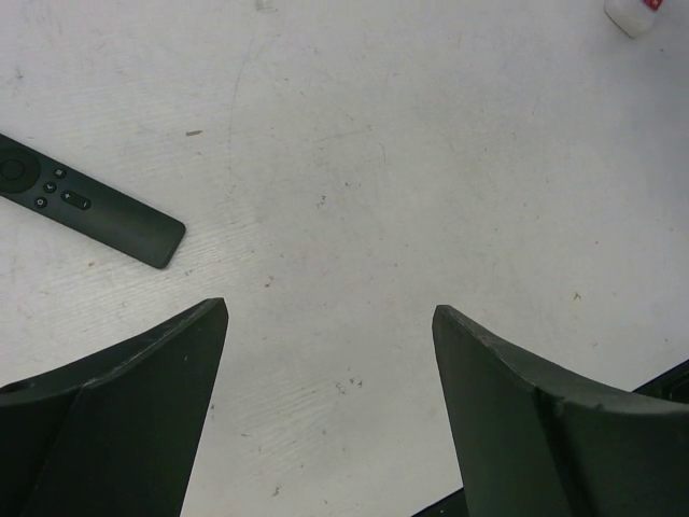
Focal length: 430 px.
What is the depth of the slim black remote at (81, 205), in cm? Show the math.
Real size ≈ 3.7 cm
Endpoints: (71, 228), (94, 180)
Size in the image = sqrt((94 - 71)^2 + (228 - 180)^2) = 53 px
Distance from the camera = focal length * real size / size in the image = 430 * 3.7 / 53 = 30.0 cm
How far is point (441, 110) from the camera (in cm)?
38.9
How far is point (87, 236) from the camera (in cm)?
29.9
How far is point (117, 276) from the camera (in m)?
0.302
